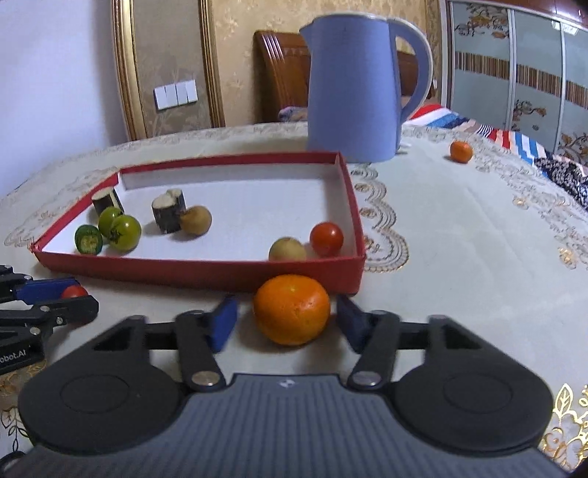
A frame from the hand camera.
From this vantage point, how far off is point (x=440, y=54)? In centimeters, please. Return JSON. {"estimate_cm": 209.9}
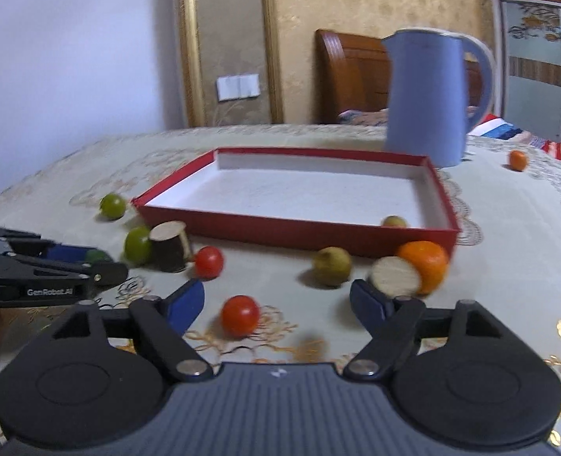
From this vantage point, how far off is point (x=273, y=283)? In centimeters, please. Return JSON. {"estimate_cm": 22.6}
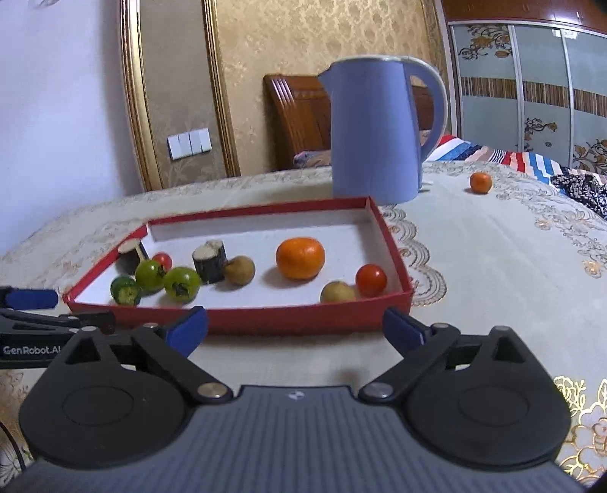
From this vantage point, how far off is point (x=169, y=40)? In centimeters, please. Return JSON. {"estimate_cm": 82.9}
